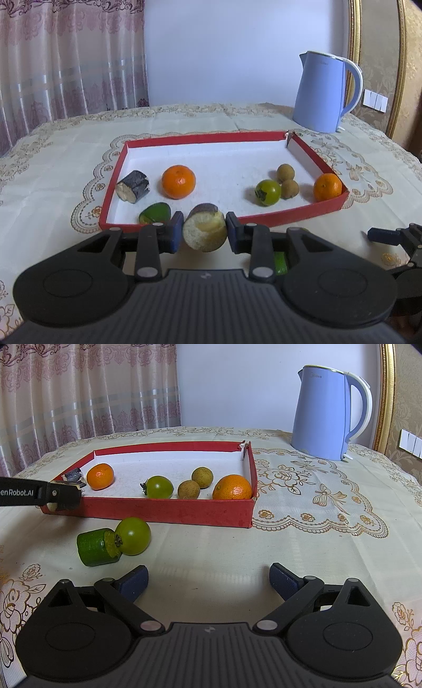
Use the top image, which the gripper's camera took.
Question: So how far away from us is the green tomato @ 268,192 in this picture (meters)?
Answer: about 0.230 m

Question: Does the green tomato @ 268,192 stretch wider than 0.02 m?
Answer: yes

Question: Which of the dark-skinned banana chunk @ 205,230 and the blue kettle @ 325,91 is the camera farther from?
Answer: the blue kettle

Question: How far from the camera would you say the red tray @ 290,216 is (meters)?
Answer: about 0.204 m

